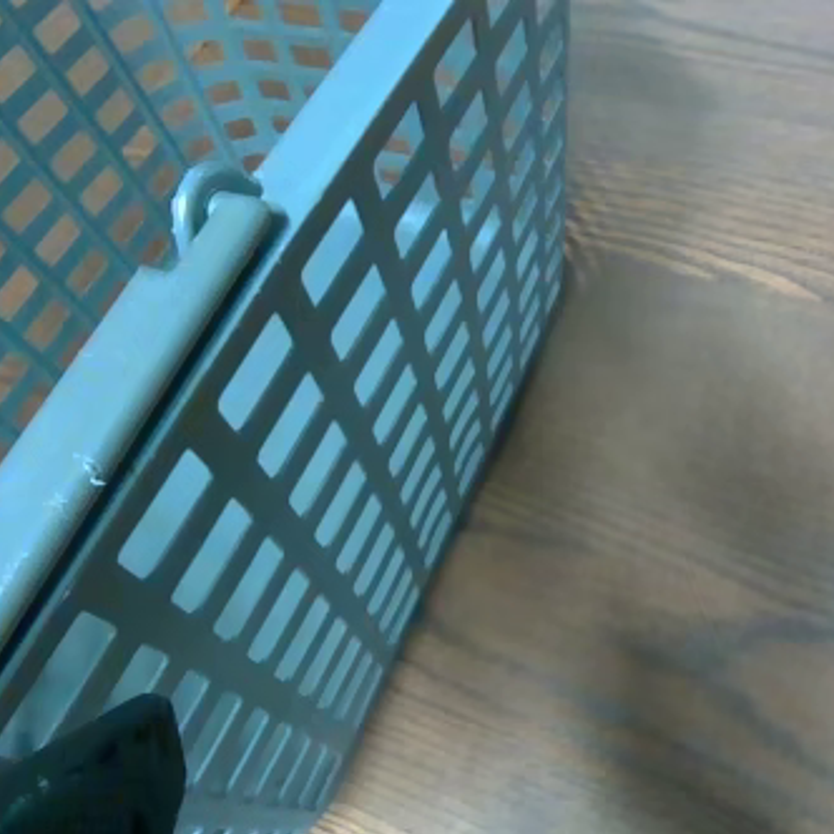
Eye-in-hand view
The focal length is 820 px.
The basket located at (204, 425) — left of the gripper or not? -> Yes
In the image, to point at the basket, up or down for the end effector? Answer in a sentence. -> Aiming the end effector at the basket requires, in the camera image, a move up.
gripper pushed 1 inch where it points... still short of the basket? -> Yes
